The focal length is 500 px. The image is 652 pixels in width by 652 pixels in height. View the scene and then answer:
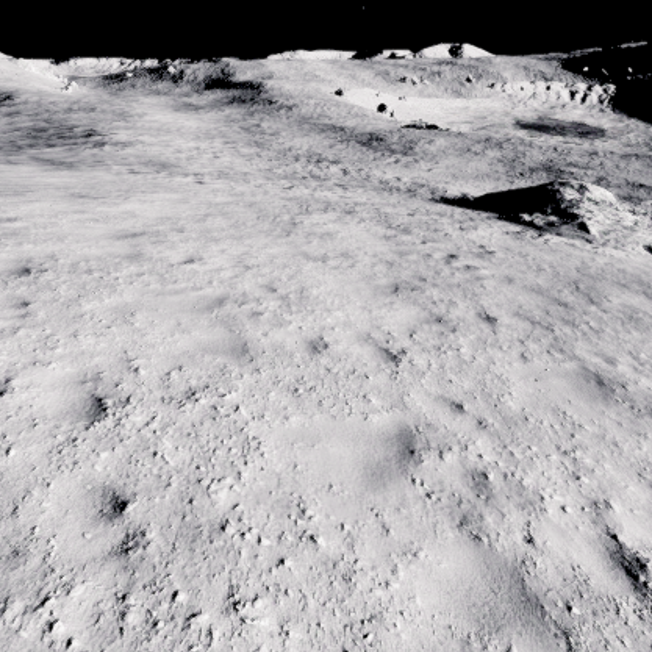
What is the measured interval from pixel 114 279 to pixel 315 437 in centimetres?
488

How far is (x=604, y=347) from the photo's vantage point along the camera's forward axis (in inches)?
378

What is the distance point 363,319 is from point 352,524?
4802 mm

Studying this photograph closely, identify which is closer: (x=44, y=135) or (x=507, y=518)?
(x=507, y=518)

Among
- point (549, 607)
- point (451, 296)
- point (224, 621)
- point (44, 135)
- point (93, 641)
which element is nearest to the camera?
point (93, 641)

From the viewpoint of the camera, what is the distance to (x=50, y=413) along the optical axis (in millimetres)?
4520

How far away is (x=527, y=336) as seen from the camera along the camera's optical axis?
9.39 metres

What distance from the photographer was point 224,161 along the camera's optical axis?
37.9m

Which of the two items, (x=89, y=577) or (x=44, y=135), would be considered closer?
(x=89, y=577)

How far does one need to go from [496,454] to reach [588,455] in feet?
3.78

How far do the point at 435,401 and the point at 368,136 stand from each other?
7481 centimetres

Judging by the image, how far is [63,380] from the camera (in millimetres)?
5051

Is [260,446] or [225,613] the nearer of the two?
[225,613]

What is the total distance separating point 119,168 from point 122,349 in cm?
2082

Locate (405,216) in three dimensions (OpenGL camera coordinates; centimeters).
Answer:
(333, 482, -2221)

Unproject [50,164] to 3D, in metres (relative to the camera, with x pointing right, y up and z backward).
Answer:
(-12.33, 7.23, -20.74)

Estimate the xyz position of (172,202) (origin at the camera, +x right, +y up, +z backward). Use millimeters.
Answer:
(-4978, 4004, -15475)

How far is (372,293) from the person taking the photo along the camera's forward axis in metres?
10.2

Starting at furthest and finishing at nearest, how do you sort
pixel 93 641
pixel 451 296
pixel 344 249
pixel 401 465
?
1. pixel 344 249
2. pixel 451 296
3. pixel 401 465
4. pixel 93 641

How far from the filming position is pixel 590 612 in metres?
3.95

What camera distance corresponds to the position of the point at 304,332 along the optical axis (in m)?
7.61

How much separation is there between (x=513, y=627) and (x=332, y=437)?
2173 millimetres

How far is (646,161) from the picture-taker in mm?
56848
